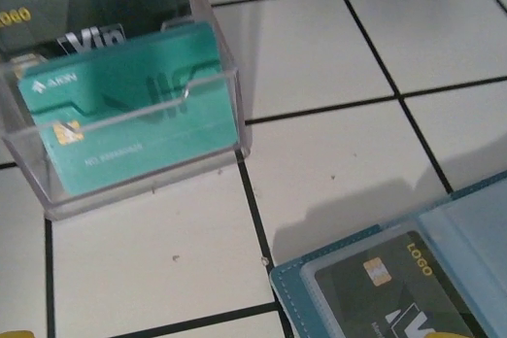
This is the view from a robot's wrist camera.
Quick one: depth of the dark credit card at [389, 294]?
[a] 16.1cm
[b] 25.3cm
a
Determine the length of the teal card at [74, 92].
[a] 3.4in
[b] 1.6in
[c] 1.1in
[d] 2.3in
a
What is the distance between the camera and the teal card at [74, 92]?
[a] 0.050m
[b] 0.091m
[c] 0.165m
c
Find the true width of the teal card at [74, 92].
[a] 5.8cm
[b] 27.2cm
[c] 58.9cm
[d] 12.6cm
a
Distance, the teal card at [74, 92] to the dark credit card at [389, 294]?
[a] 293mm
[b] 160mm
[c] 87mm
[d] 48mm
b
